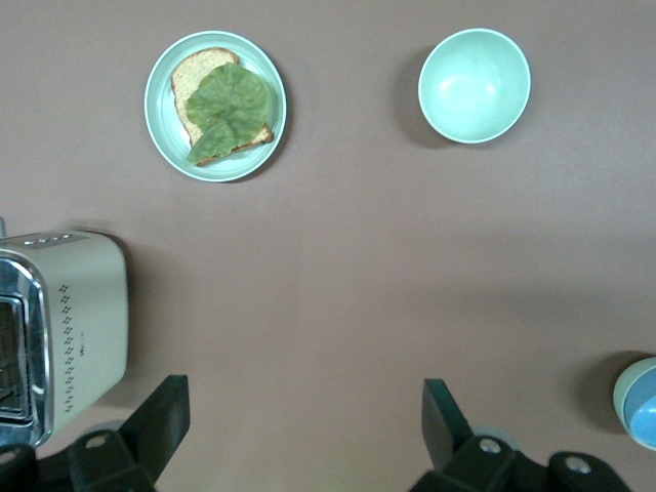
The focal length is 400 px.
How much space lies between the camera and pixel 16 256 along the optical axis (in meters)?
0.443

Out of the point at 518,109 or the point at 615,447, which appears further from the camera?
the point at 615,447

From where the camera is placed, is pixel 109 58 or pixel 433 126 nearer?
pixel 433 126

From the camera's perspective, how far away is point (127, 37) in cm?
55.9

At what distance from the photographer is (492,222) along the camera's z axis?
0.564m

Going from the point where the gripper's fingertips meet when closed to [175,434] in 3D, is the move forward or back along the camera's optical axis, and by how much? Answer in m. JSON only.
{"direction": "back", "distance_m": 0.025}

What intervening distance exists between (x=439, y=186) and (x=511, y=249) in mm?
140

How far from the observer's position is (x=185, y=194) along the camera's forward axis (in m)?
0.591

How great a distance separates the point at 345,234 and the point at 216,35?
1.059 feet

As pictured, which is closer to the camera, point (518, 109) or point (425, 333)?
point (518, 109)

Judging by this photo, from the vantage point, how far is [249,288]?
60.7cm

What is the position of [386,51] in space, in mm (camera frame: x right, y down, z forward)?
(76, -270, 538)

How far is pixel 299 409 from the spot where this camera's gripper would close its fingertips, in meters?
0.509

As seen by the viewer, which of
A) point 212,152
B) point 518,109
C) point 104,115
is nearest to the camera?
point 518,109

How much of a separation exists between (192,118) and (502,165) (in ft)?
1.422

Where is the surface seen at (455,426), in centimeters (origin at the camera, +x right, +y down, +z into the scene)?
(3.6, 5.2, 11.6)

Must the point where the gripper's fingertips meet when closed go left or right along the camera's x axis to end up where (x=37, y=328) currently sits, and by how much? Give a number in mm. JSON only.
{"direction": "left", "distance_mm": 327}

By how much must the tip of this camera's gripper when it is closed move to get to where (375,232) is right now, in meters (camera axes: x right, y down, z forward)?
(0.075, -0.089, 0.414)

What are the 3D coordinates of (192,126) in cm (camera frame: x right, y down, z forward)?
(-19.3, -17.2, 54.8)

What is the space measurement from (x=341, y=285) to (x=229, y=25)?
400 millimetres

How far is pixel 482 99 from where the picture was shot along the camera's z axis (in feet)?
1.728

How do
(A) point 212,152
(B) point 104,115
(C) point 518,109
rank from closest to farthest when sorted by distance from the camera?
1. (C) point 518,109
2. (A) point 212,152
3. (B) point 104,115

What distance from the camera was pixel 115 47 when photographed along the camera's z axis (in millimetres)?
563

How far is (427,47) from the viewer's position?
0.533m

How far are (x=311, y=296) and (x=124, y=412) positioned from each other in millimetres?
378

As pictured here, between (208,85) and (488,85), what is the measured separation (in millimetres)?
374

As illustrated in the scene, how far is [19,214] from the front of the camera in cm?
61.4
